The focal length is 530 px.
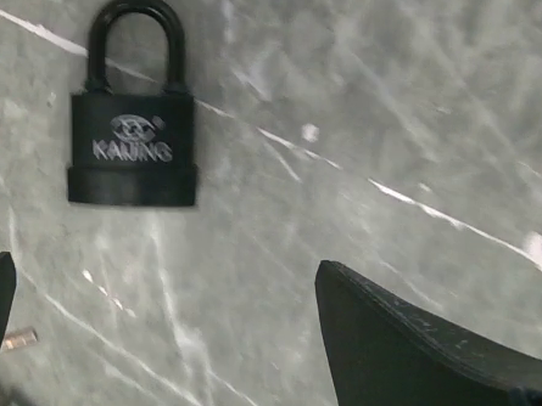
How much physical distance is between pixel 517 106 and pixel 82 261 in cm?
21.5

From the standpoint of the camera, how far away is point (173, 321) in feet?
0.869

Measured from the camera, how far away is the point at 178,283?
0.851 feet

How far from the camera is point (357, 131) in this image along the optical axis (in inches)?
9.83

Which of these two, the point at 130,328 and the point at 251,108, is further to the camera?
the point at 130,328

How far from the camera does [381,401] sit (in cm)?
10.5

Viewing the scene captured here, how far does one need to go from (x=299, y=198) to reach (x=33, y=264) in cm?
13.4

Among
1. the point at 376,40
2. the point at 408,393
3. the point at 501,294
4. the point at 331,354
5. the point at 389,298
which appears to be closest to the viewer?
the point at 408,393

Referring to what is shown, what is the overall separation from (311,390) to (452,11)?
7.73 inches

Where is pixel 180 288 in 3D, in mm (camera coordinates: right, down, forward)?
(-46, 43, 260)

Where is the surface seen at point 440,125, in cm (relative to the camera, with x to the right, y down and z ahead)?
(7.5, -3.5, 25.4)

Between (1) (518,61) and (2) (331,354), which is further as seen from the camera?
(1) (518,61)

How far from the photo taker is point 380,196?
0.260 metres

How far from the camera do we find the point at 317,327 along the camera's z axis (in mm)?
276

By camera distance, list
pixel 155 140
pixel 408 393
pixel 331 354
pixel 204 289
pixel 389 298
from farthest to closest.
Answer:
pixel 204 289, pixel 155 140, pixel 331 354, pixel 389 298, pixel 408 393

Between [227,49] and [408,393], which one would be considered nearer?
[408,393]

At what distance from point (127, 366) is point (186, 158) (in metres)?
0.122

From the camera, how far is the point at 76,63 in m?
0.224

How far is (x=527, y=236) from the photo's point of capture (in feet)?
0.902

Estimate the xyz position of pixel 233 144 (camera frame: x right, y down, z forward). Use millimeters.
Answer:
(-18, -27, 244)

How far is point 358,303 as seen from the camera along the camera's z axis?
0.118 m

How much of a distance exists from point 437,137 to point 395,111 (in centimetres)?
2.4

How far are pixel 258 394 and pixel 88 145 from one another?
162 mm
